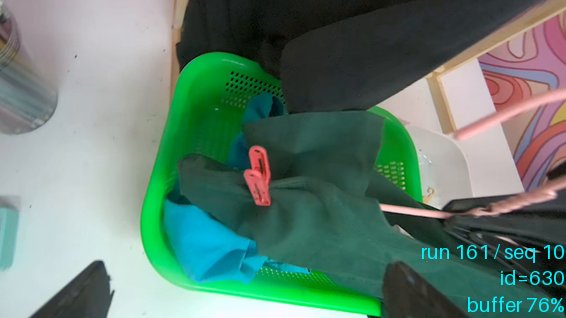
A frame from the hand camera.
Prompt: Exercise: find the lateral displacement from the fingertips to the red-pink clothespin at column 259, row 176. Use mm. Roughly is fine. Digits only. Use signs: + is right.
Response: 12

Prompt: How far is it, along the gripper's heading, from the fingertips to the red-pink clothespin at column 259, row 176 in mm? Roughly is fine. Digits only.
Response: 102

